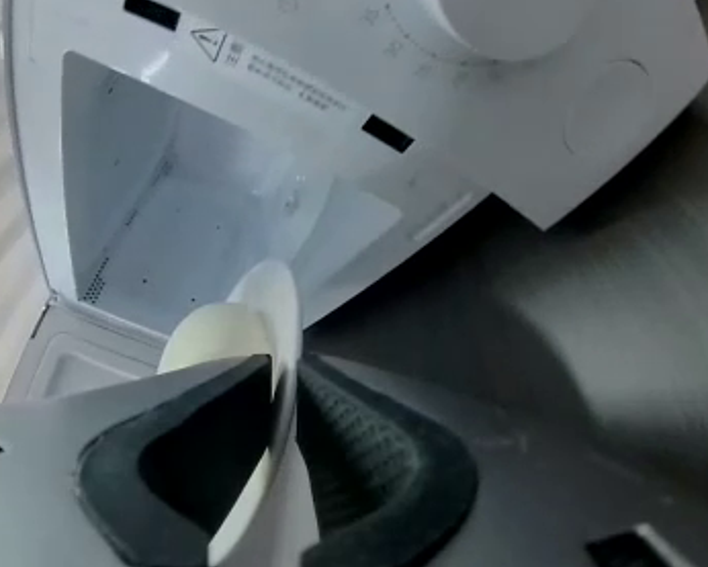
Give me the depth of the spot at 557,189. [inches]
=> Roughly 4.2 inches
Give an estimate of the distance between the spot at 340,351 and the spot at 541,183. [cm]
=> Roughly 18.8 centimeters
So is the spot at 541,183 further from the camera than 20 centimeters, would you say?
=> No
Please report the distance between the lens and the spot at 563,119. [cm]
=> Roughly 8.0 centimeters
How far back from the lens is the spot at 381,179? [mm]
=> Roughly 137 millimeters
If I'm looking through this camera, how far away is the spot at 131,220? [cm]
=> Roughly 32.3 centimeters
